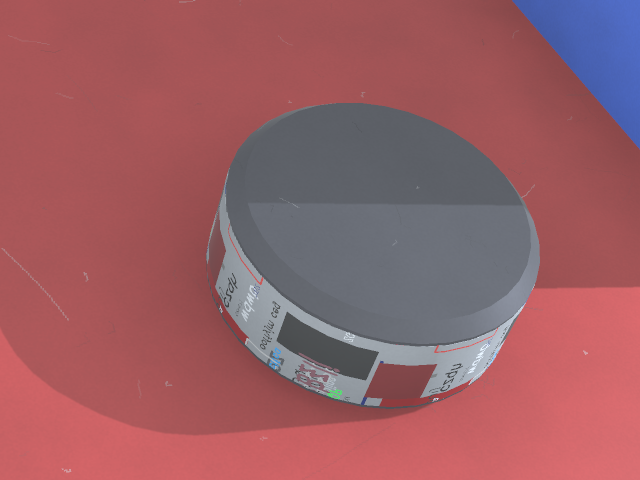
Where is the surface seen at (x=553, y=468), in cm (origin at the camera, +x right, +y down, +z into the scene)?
(6.0, 5.9, 35.5)

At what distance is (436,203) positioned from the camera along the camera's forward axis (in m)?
0.36

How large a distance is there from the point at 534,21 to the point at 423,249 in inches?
6.68

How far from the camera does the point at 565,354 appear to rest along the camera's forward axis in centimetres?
38.4

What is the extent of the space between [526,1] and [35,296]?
22.5 centimetres

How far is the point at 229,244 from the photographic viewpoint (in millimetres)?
344

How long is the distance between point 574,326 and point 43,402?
0.502ft

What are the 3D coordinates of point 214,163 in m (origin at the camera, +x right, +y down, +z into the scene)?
(-0.031, -0.022, 0.400)

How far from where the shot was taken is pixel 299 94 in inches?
16.97

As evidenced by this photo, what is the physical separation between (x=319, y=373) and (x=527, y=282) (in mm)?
59

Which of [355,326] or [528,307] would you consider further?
[528,307]

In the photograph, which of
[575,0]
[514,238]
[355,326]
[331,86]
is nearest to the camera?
[355,326]

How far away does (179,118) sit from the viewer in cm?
41.0

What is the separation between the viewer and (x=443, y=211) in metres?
0.36

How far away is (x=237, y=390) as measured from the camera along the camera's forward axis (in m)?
0.35

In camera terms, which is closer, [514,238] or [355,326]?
[355,326]

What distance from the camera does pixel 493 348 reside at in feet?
1.16
